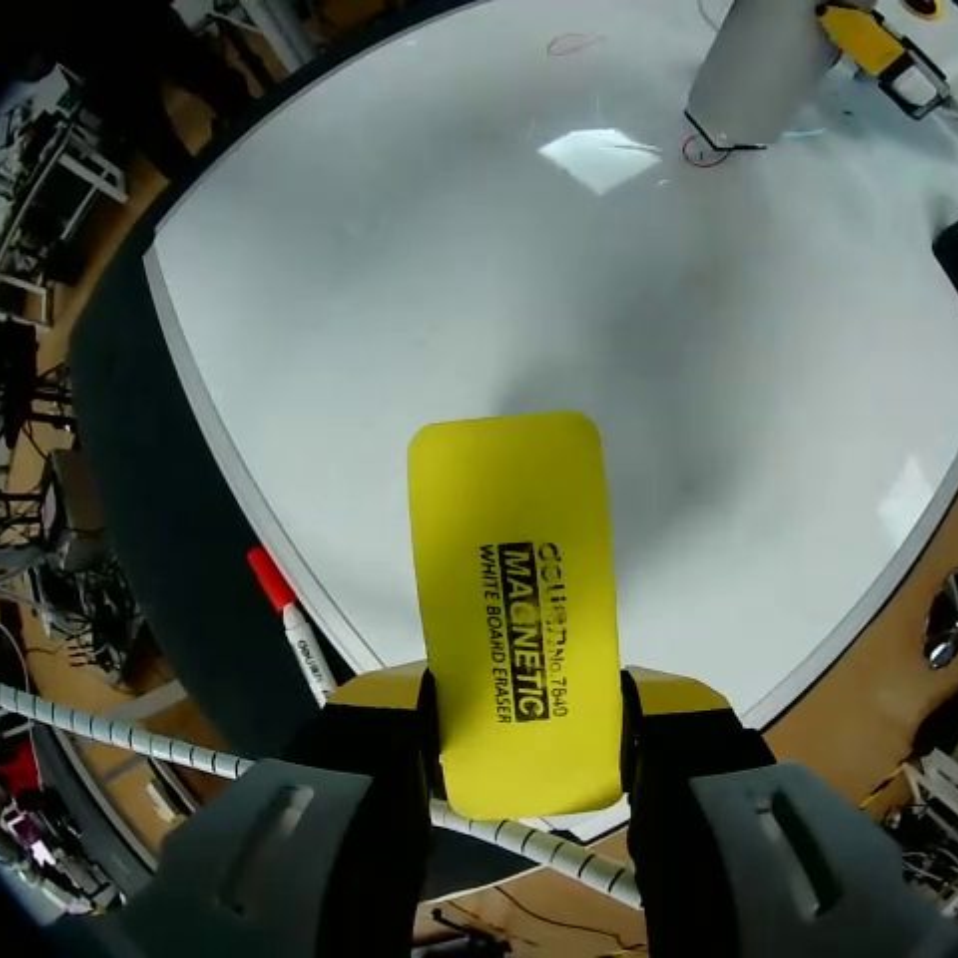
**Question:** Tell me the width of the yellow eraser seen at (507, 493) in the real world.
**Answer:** 4.5 cm

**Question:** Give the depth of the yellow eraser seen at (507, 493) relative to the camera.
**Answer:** 9.9 cm

